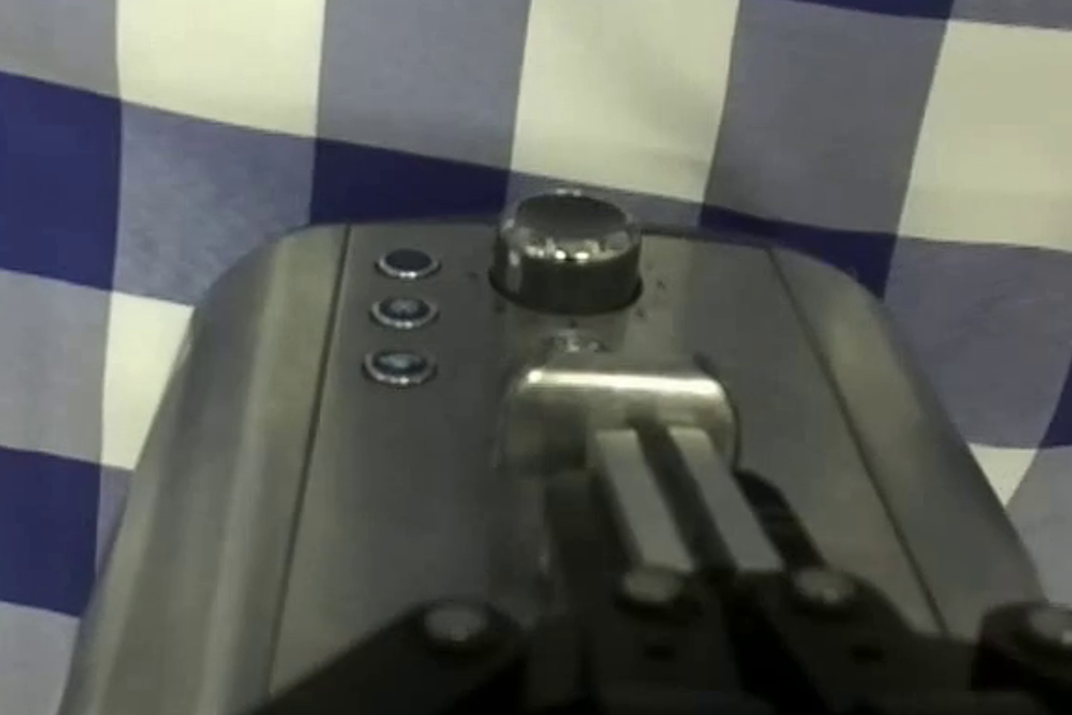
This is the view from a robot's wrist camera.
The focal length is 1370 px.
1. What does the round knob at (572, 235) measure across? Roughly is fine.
2 centimetres
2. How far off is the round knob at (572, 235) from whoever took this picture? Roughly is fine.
22 centimetres
